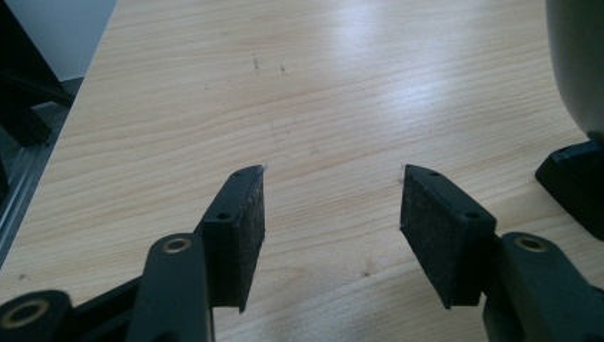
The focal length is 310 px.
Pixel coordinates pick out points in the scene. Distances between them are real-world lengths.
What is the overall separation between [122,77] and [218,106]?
0.109 metres

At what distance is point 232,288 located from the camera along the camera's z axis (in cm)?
7.5

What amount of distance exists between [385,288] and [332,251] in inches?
1.11

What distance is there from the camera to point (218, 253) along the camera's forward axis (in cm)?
7.2

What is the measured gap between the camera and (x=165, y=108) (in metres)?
0.235

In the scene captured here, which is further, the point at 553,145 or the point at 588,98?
the point at 553,145

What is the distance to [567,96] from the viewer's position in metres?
0.114

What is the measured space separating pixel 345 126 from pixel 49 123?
59.25 inches

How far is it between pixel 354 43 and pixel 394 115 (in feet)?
0.352

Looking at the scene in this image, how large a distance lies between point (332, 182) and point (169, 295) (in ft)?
0.419

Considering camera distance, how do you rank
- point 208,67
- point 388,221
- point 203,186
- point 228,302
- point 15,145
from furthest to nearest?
point 15,145, point 208,67, point 203,186, point 388,221, point 228,302

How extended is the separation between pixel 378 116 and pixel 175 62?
0.634ft

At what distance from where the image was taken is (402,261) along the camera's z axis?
139 millimetres

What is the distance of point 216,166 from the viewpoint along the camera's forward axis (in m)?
0.189

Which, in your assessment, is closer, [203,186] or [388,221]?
[388,221]

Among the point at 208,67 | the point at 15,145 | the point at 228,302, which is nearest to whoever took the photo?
the point at 228,302

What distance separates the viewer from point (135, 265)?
0.486ft

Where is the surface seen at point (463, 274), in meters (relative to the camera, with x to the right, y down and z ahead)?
(0.038, 0.024, 0.072)

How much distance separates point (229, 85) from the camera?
0.250 meters

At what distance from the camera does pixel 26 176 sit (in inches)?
43.20

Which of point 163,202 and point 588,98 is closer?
point 588,98

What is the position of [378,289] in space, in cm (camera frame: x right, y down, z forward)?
(3.3, 5.1, 13.2)

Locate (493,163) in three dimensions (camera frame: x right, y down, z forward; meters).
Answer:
(0.108, -0.004, 0.174)
